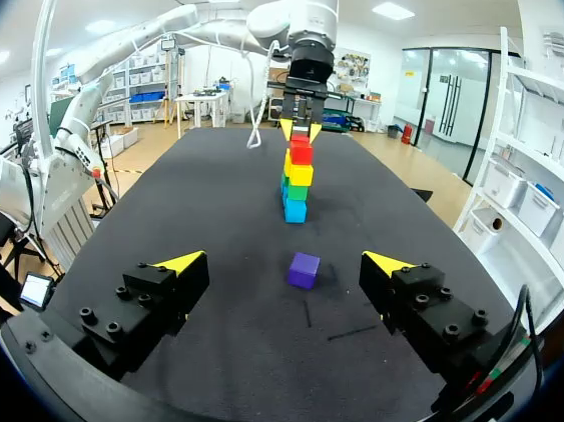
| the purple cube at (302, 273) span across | 1.2 in |
